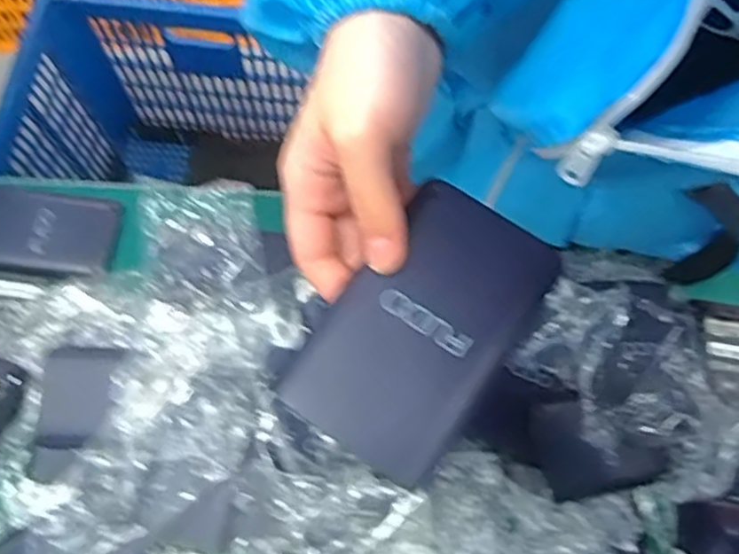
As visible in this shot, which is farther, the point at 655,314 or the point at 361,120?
the point at 655,314

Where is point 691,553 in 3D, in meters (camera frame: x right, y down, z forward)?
(0.210, 0.181, 0.457)

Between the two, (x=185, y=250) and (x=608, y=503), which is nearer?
(x=608, y=503)

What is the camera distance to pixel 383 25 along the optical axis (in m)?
0.260

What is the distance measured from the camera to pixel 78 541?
1.382ft

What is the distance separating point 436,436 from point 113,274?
352 mm

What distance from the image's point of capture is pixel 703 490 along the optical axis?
1.516 ft

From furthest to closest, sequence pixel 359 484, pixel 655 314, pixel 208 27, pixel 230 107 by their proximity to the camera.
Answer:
1. pixel 230 107
2. pixel 208 27
3. pixel 655 314
4. pixel 359 484

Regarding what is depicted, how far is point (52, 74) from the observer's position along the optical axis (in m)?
1.071

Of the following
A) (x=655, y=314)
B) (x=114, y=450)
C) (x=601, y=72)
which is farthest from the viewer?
(x=655, y=314)

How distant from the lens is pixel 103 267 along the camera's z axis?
0.537 meters

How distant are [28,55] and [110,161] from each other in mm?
276

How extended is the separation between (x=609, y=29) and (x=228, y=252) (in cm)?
35.2

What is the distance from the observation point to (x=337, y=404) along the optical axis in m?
0.264

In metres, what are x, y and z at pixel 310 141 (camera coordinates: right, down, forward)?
(-0.023, -0.053, 0.274)

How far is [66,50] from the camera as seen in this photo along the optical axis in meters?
1.109

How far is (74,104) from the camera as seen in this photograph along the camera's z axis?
115.1 centimetres

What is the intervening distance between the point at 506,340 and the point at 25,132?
940 millimetres

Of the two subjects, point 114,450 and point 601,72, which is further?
point 114,450

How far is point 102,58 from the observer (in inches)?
45.09

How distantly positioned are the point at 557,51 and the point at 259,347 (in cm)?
29.3

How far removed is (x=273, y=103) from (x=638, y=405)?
0.891 meters

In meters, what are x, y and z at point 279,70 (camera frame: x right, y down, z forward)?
(-0.145, -0.333, 1.124)
